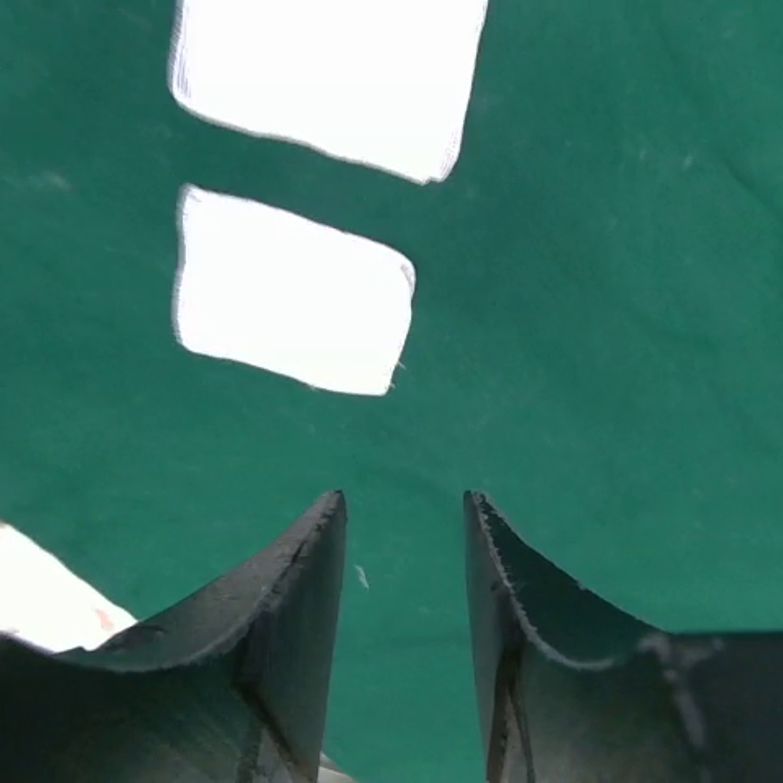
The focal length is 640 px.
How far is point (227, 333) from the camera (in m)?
0.196
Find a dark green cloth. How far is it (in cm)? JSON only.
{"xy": [682, 245], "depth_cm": 17.8}
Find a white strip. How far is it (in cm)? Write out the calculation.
Pixel: (356, 80)
Edge pixels: (173, 92), (470, 92)
Size in the image = 470 - 173 = 297 px
Actual size ~ 7.5 cm
Depth = focal length * actual size / size in the image = 640 * 7.5 / 297 = 16.2 cm
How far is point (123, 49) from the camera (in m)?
0.155
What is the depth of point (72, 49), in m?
0.155
